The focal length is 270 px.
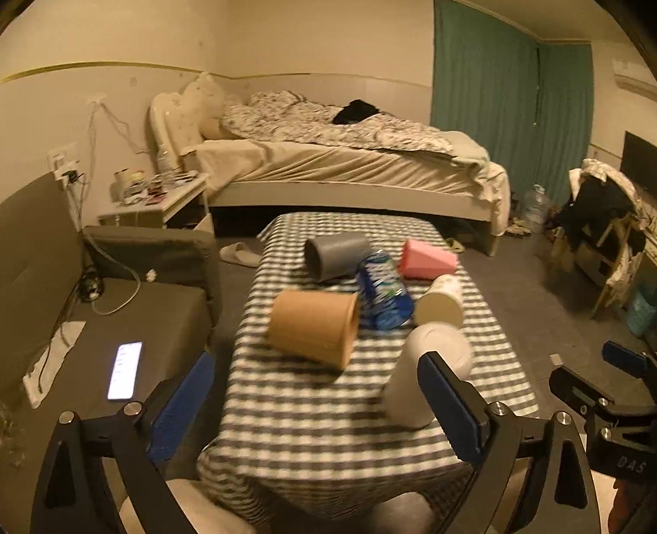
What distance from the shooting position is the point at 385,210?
150.3 cm

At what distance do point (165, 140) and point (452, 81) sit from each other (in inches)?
111.63

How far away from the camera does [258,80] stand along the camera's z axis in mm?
2209

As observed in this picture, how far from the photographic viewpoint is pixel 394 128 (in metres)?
1.628

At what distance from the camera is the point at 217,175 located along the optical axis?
1.304 meters

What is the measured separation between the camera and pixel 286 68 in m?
2.152

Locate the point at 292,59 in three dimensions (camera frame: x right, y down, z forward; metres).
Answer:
(-0.334, -2.123, 2.096)

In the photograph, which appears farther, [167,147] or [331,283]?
[167,147]

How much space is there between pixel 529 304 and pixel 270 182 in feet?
5.254

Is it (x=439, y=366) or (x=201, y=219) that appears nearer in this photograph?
(x=439, y=366)

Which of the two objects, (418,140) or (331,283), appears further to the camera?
(418,140)

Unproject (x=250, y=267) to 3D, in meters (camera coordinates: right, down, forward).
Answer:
(-0.402, -0.001, 1.333)

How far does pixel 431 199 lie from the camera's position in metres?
1.396

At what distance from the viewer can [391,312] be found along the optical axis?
0.336 meters

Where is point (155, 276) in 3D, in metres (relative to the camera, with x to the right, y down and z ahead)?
(-0.559, 0.024, 0.736)

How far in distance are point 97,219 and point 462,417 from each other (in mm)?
1324

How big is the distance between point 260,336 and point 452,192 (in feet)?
4.661

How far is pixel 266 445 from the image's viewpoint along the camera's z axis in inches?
8.46

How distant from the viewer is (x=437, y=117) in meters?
2.447

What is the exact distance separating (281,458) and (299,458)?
1.7 cm

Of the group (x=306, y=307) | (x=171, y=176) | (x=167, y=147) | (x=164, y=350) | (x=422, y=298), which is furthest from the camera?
(x=167, y=147)

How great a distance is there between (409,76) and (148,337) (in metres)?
3.039

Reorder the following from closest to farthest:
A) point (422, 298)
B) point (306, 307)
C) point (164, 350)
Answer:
point (306, 307) < point (422, 298) < point (164, 350)
